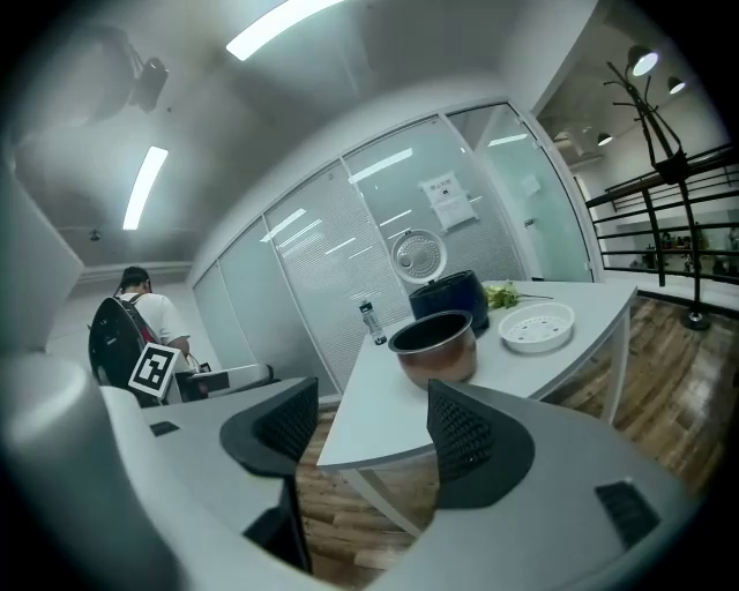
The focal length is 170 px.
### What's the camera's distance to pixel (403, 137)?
1332mm

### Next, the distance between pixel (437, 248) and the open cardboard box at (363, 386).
not in the image

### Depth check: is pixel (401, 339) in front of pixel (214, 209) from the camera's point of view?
yep

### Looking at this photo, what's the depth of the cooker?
539mm

